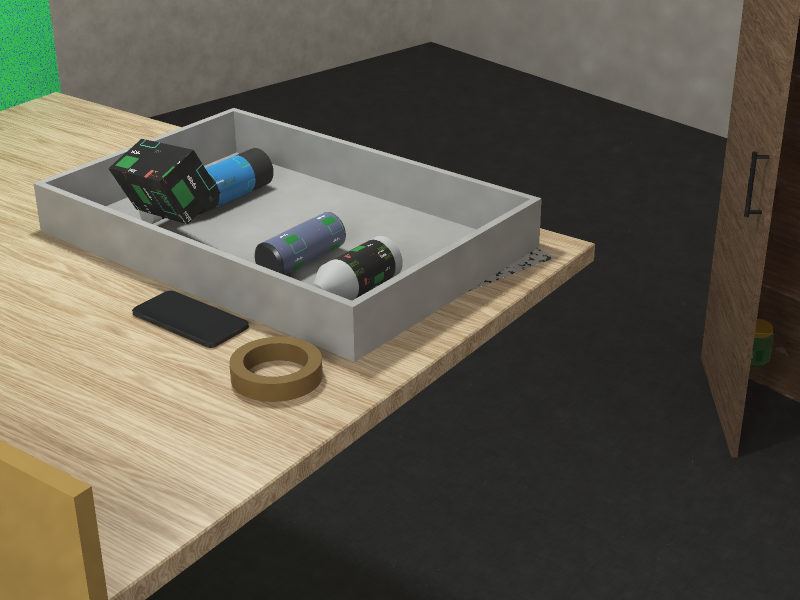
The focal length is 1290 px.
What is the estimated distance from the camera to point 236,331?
1.60m

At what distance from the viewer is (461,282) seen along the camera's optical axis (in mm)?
1686

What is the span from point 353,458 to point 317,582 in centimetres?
43.5

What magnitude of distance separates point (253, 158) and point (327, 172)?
0.12 m

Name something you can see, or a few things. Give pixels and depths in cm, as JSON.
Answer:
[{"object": "bottle", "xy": [360, 268], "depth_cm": 165.1}]

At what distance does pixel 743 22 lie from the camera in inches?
115.28

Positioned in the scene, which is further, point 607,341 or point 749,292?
point 607,341

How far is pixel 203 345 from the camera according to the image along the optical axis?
5.189 feet

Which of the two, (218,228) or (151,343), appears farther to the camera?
(218,228)

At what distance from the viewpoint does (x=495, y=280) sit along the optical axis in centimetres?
173.2

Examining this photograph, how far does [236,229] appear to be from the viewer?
6.148 ft

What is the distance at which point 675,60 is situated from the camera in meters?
4.84

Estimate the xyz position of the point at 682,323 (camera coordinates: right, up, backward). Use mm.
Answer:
(773, -64, -3542)

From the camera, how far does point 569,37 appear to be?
520.7 centimetres

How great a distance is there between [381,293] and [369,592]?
1.19 metres

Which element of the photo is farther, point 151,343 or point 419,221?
point 419,221

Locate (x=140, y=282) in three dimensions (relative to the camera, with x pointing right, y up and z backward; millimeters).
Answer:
(-348, 23, -1735)

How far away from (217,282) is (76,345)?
7.66 inches
